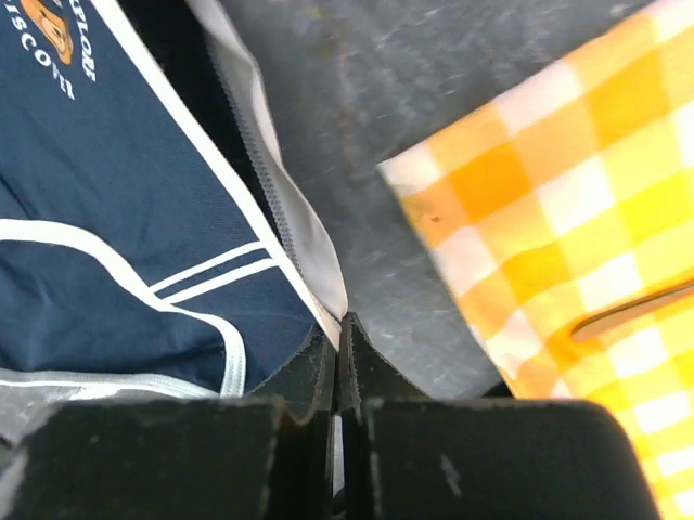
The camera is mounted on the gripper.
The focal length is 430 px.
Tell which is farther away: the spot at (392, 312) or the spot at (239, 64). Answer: The spot at (392, 312) is the farther one.
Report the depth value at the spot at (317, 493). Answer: The depth is 6.5 centimetres.
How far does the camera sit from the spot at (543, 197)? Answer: Close to 16.3 centimetres.
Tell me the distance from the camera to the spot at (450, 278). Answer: Around 17.7 centimetres.
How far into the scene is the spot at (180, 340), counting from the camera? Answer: It's roughly 19.4 centimetres from the lens.
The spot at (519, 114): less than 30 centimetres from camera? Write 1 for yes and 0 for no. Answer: 1
